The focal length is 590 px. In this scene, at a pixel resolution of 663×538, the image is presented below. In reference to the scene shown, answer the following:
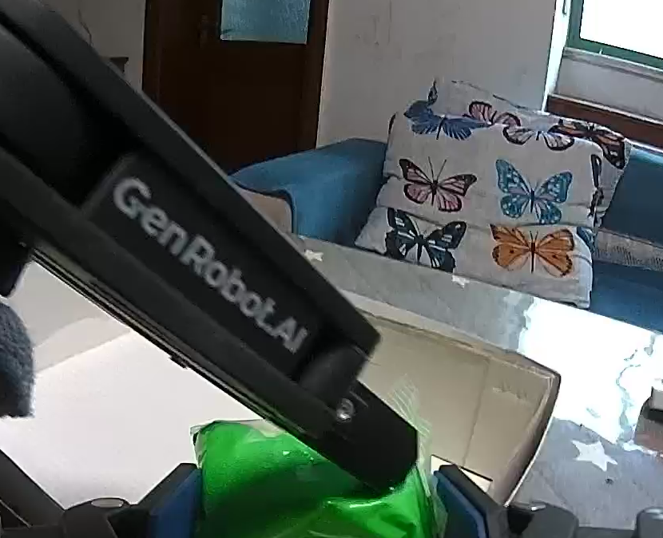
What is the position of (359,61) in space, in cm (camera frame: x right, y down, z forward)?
(10.2, -73.7, 201.7)

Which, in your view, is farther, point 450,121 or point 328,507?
point 450,121

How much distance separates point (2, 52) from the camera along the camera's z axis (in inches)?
2.20

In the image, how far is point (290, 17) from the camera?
237.5 centimetres

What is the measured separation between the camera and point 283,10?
238.3 cm

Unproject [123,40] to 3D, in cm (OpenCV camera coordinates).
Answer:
(-91.4, -104.2, 240.7)

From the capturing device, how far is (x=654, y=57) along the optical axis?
2131 millimetres

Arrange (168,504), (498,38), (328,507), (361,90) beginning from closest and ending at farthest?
(168,504)
(328,507)
(498,38)
(361,90)

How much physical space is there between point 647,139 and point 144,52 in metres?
2.036

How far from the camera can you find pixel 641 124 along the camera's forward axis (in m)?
1.857

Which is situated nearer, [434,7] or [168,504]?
[168,504]

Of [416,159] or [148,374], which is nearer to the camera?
[148,374]

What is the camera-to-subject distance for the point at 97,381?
32.8cm

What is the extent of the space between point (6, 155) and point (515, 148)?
5.202 ft

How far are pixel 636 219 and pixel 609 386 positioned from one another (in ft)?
4.665

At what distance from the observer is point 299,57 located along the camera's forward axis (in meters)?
2.263

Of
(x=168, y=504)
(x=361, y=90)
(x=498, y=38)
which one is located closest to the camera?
(x=168, y=504)

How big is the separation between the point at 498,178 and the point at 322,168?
18.17 inches

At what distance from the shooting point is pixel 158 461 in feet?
0.882

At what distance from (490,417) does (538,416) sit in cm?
3.2

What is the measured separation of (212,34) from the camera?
8.200 feet

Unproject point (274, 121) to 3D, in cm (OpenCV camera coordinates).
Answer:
(-23.1, -60.7, 238.4)

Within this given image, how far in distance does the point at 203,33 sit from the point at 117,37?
39.1 cm
